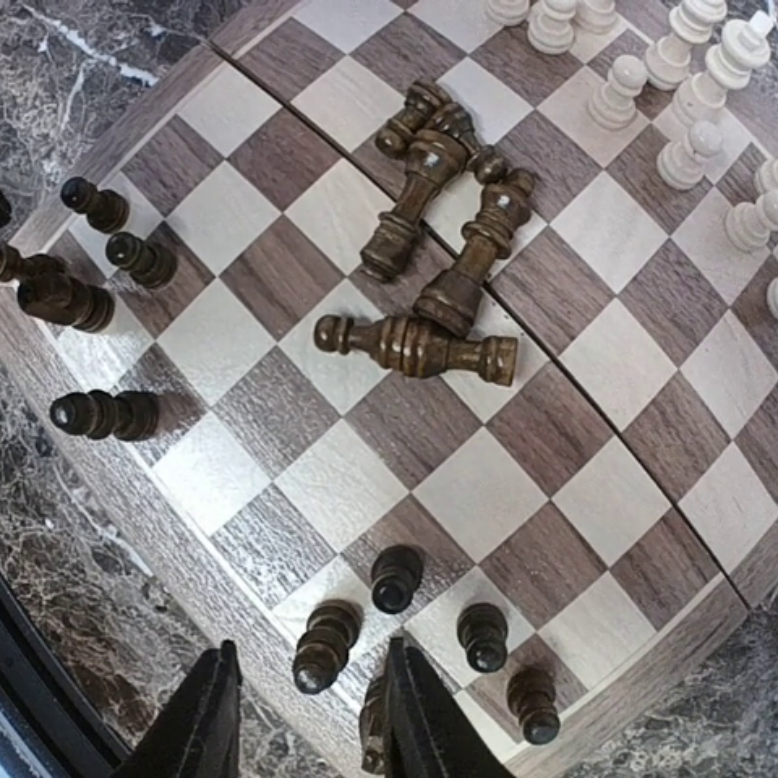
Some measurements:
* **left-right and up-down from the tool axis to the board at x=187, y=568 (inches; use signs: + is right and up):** [-1.6, -1.7]
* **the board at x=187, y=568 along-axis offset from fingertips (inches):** 2.8
